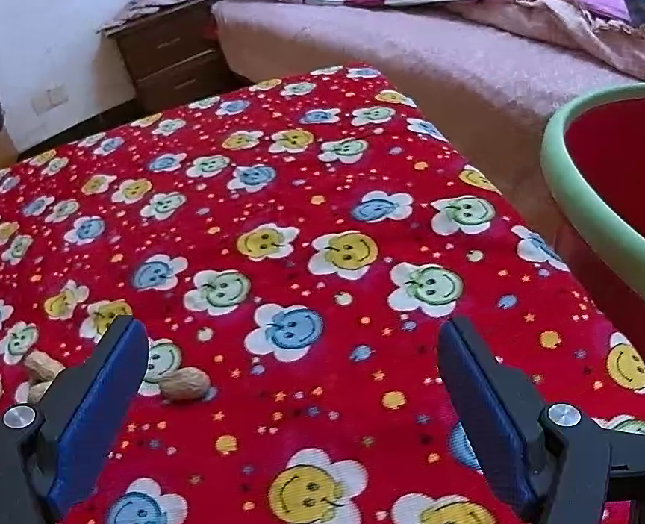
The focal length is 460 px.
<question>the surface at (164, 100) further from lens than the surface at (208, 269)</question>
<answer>yes</answer>
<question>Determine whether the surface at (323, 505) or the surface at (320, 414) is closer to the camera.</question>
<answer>the surface at (323, 505)</answer>
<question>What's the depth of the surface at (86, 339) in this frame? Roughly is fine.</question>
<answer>around 25 centimetres</answer>
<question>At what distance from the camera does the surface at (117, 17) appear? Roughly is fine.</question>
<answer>around 162 centimetres</answer>
